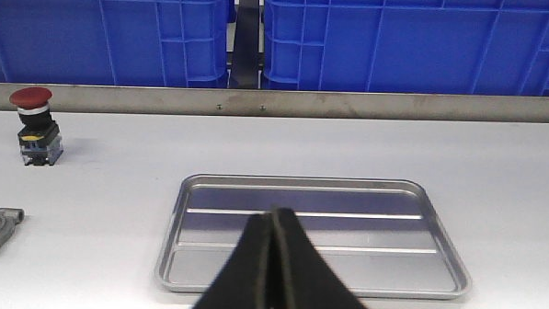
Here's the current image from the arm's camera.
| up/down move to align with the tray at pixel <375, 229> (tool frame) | 6.2 in down. |
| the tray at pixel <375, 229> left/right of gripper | Right. |
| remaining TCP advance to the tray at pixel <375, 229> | 9.6 in. |
